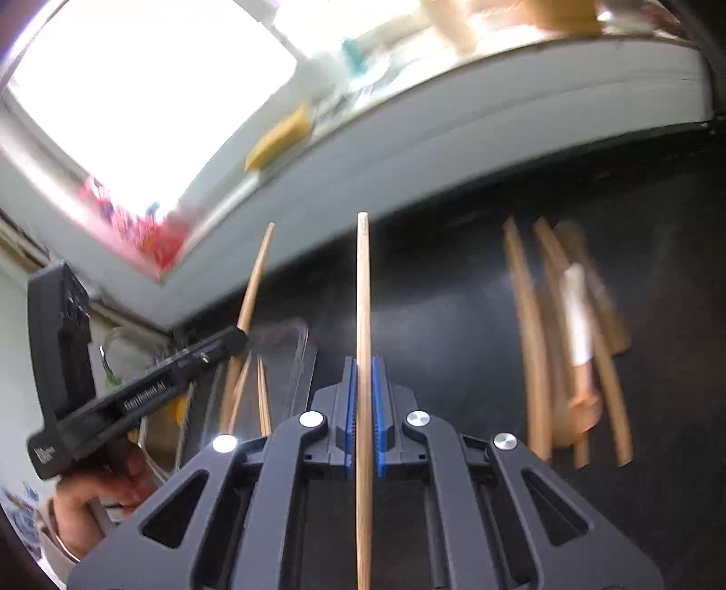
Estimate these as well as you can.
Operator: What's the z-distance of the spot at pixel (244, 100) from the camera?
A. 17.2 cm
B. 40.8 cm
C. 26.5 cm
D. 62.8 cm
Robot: C
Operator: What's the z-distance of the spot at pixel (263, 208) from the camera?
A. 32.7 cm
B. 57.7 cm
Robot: A
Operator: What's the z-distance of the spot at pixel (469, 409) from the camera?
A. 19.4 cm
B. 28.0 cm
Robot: A
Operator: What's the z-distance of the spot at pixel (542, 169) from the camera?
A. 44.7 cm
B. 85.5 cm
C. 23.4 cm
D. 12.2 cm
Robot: C
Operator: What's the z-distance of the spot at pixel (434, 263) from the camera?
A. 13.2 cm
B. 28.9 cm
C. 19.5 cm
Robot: B
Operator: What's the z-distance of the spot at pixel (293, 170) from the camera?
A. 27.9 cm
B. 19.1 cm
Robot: A
